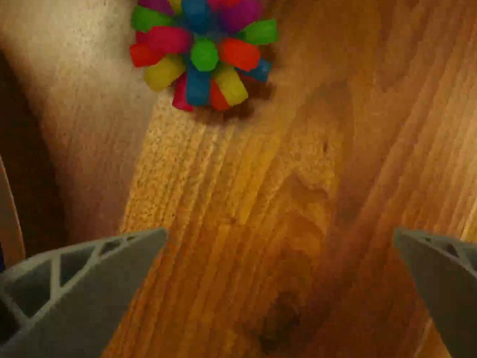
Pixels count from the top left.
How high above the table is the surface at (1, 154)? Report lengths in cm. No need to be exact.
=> About 5 cm.
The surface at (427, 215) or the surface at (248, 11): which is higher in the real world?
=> The surface at (248, 11).
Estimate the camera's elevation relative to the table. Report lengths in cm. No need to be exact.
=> About 22 cm.
